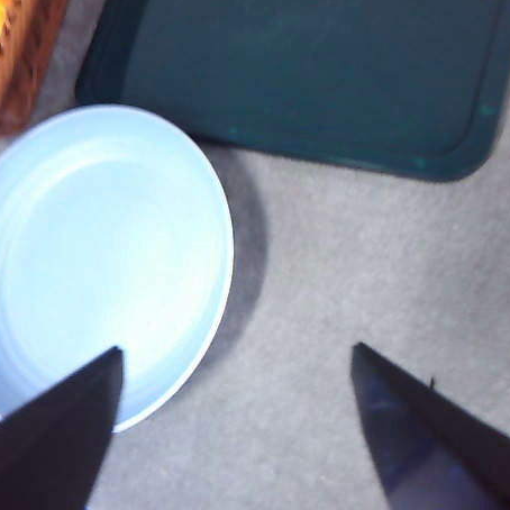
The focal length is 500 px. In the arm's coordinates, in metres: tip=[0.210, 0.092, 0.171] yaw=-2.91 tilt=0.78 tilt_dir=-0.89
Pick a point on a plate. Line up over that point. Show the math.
Plate: pixel (88, 257)
Spot straight below the gripper: (352, 383)
Offset right in the image ≈ -0.161 m
Offset up in the image ≈ 0.078 m
Image right, in the arm's axes = (cos(yaw), sin(yaw)) = (cos(-2.91), sin(-2.91)) = (-0.973, -0.230)
Image up, in the arm's axes = (-sin(yaw), cos(yaw)) = (0.230, -0.973)
Move = offset right × image right + offset up × image up = -0.161 × (-0.973, -0.230) + 0.078 × (0.230, -0.973) = (0.175, -0.039) m
New position = tip + move = (0.210, 0.092) + (0.175, -0.039) = (0.385, 0.053) m
Length of the move = √(0.175² + (-0.039)²) = 0.179 m
Lined up before moving (within 0.02 m)? 0.179 ≥ 0.02, so no
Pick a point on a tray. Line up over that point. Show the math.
Tray: pixel (319, 62)
Spot straight below the gripper: (352, 383)
Offset right in the image ≈ -0.006 m
Offset up in the image ≈ 0.181 m
Image right, in the arm's axes = (cos(yaw), sin(yaw)) = (cos(-2.91), sin(-2.91)) = (-0.973, -0.230)
Image up, in the arm's axes = (-sin(yaw), cos(yaw)) = (0.230, -0.973)
Move = offset right × image right + offset up × image up = -0.006 × (-0.973, -0.230) + 0.181 × (0.230, -0.973) = (0.047, -0.175) m
New position = tip + move = (0.210, 0.092) + (0.047, -0.175) = (0.257, -0.083) m
Length of the move = √(0.047² + (-0.175)²) = 0.181 m
Lined up before moving (within 0.02 m)? 0.181 ≥ 0.02, so no
